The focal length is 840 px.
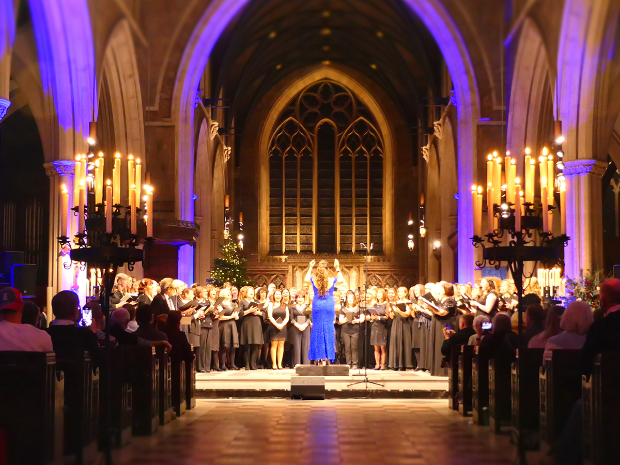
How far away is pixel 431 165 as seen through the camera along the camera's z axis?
26.1m

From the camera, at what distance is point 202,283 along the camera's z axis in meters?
23.4

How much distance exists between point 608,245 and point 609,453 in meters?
19.4

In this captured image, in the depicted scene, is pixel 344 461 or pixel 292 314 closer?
pixel 344 461

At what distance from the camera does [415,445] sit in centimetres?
639

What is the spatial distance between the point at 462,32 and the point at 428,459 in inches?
553

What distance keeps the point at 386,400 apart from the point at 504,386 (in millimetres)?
3324

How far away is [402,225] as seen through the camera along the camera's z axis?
30745mm

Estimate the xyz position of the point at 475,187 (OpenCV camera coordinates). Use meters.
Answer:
(1.67, -0.45, 8.43)

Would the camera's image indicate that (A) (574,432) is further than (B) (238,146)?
No

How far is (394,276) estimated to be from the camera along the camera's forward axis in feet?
99.4

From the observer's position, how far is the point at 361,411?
8.96 m

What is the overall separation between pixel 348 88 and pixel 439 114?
6.33m

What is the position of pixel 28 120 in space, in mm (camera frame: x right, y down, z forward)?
(-7189, -2854, 21441)

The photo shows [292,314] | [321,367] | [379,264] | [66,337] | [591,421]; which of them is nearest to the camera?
[591,421]

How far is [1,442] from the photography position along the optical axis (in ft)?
16.2

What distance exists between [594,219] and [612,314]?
974 cm

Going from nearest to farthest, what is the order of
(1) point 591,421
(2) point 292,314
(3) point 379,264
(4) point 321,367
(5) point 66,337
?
(1) point 591,421, (5) point 66,337, (4) point 321,367, (2) point 292,314, (3) point 379,264

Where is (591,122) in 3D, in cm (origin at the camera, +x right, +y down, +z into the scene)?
(475, -185, 1408)

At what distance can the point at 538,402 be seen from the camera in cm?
643

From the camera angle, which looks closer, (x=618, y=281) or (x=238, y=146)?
(x=618, y=281)

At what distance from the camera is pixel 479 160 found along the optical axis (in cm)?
1802

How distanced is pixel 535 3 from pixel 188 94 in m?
7.71
